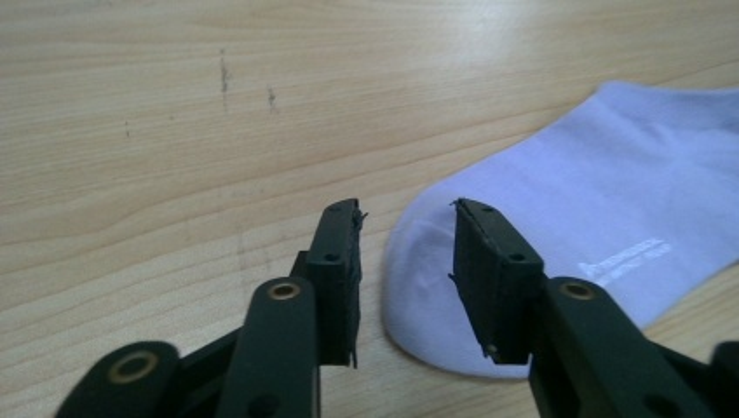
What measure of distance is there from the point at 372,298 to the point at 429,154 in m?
0.067

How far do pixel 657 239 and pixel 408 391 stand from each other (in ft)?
0.365

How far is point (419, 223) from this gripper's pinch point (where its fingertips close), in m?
0.030

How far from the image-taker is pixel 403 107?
17.4cm

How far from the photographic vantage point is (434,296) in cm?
13.0

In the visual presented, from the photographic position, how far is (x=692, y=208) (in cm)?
15.0

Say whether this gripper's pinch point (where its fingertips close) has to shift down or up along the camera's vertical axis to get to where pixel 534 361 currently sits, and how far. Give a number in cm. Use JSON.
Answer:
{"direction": "down", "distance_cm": 2.2}

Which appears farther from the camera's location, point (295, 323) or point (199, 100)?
point (199, 100)

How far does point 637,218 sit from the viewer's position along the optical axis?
0.147 meters

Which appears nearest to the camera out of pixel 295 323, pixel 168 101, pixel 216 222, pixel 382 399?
pixel 295 323

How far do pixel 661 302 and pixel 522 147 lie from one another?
7.7cm

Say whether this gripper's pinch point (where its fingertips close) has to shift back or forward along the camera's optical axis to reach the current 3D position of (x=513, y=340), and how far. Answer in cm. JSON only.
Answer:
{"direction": "back", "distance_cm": 3.6}

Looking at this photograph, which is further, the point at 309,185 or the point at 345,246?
the point at 309,185

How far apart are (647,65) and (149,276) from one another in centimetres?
25.0

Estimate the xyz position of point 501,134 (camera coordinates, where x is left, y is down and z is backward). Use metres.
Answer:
(-0.059, -0.033, -0.169)

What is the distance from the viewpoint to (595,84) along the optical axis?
186mm

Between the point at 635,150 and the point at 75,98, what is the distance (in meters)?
0.246

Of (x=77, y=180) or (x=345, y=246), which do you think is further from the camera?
(x=77, y=180)

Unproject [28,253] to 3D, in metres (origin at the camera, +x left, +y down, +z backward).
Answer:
(0.123, 0.016, -0.136)

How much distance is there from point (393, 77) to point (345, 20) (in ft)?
0.158

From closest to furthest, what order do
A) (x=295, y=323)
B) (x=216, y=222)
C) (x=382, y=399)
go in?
(x=295, y=323)
(x=382, y=399)
(x=216, y=222)

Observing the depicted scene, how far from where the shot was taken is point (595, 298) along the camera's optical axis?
67mm

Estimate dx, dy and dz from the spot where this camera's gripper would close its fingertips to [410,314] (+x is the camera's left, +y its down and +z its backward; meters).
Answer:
(-0.004, 0.028, -0.014)

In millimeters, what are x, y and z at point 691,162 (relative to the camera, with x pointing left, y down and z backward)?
(-136, -20, -159)

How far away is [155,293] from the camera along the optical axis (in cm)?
13.1

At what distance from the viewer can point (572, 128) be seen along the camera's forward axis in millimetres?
159

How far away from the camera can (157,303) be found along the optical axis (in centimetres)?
12.9
